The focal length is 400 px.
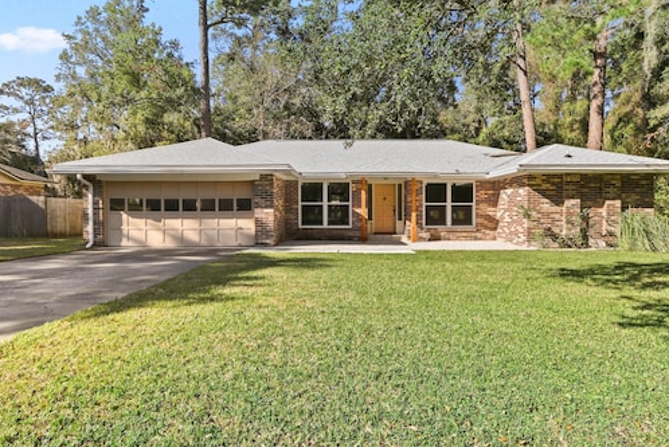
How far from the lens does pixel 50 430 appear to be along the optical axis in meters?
2.65

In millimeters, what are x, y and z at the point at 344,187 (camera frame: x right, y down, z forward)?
(396, -1330, 14586)

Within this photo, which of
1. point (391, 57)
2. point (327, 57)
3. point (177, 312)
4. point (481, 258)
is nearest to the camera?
point (177, 312)

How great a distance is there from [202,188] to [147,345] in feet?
30.2

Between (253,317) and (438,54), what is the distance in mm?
4842

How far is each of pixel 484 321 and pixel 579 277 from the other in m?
3.97

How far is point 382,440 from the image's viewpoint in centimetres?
253

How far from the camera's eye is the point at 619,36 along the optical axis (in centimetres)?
812

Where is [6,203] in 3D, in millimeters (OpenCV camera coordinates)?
(-12806, -810, 16334)

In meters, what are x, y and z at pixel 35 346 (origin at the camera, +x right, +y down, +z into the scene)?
(-2.83, 1.17, 3.99)

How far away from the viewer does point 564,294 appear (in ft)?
19.8

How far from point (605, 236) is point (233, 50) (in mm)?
21821

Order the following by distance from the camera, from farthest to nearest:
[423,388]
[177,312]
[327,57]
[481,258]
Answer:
1. [481,258]
2. [327,57]
3. [177,312]
4. [423,388]

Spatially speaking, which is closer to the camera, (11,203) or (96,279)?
(96,279)

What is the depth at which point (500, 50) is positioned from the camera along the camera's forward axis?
21.0ft

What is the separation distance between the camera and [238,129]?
81.6ft

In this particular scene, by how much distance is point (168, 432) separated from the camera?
103 inches

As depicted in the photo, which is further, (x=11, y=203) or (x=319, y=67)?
(x=11, y=203)

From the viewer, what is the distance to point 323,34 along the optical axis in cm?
811

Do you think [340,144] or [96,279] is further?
[340,144]

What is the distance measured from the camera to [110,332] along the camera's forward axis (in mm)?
4390

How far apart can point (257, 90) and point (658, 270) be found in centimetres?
2119

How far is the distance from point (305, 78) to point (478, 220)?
1371cm
